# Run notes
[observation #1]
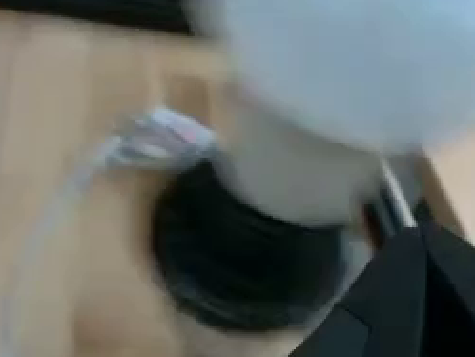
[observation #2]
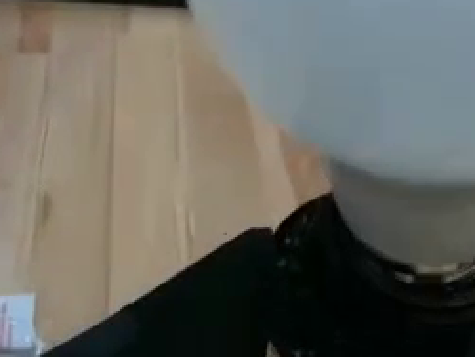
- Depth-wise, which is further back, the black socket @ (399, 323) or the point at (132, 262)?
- Between the black socket @ (399, 323) and the point at (132, 262), the greater distance from the camera belongs to the point at (132, 262).
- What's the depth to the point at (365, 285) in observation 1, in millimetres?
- The range from the camera to the point at (365, 285) in observation 1 is 78 millimeters.
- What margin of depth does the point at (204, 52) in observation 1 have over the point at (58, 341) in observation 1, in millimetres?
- With the point at (58, 341) in observation 1 set to zero depth, the point at (204, 52) in observation 1 sits at 217 millimeters.
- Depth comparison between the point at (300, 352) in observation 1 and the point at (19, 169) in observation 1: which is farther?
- Comparing how far the point at (300, 352) in observation 1 and the point at (19, 169) in observation 1 are from the camera, the farther is the point at (19, 169) in observation 1.
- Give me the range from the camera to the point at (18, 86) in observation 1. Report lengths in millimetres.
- The z-distance from the camera to the point at (18, 86) in observation 1 is 481 millimeters.
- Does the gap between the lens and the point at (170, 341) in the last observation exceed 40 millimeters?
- Yep
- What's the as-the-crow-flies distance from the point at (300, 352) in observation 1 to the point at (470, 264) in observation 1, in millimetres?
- The point at (470, 264) in observation 1 lies at a distance from the point at (300, 352) in observation 1 of about 34 millimeters.
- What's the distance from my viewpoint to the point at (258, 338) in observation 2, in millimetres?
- By my estimate, the point at (258, 338) in observation 2 is 101 millimeters from the camera.
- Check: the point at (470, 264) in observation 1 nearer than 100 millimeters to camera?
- Yep
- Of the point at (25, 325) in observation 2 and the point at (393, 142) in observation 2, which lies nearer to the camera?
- Of the two, the point at (25, 325) in observation 2 and the point at (393, 142) in observation 2, the one nearest the camera is the point at (393, 142) in observation 2.
